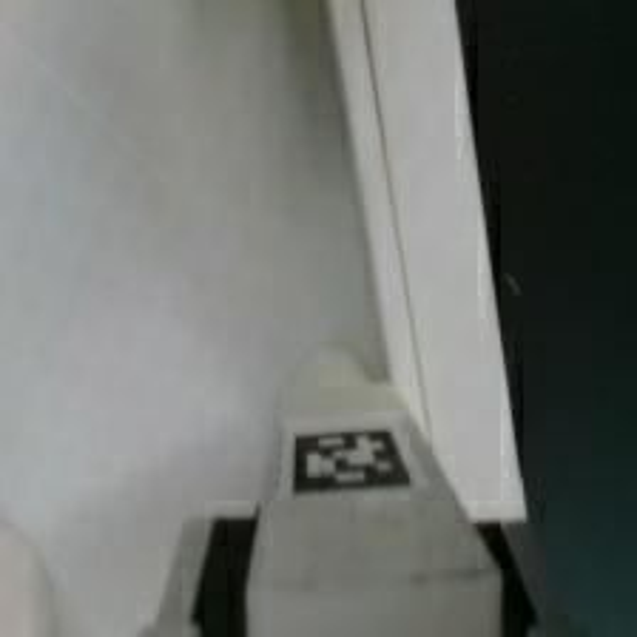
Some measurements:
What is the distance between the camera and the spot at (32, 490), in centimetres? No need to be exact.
It's about 15 centimetres away.

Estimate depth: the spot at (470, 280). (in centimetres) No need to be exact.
Around 11 centimetres.

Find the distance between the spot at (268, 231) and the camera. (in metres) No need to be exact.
The depth is 0.14 metres.

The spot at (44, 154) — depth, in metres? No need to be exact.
Roughly 0.14 metres.

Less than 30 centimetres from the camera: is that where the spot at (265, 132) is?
yes

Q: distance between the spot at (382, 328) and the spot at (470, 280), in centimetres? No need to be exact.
~2 centimetres

